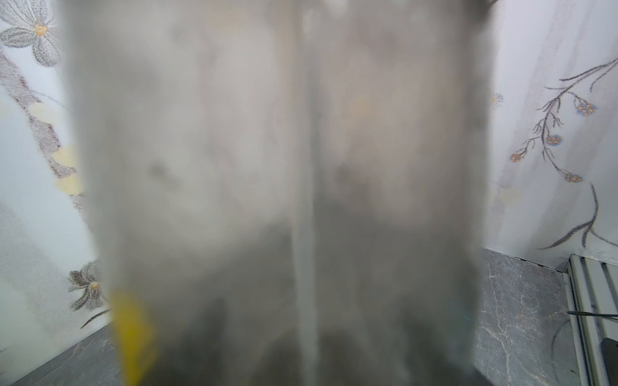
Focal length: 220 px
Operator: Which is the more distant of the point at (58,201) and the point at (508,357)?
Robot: point at (58,201)
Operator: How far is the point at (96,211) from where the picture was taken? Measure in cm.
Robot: 46.0
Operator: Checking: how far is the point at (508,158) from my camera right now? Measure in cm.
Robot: 50.1
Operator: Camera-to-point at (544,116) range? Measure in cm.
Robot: 44.6
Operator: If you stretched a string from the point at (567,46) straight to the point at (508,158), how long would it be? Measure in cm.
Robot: 20.8
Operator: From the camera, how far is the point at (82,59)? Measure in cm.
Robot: 45.6
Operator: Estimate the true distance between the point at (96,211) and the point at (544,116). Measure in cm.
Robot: 96.2
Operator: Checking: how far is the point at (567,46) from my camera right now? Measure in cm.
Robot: 40.0
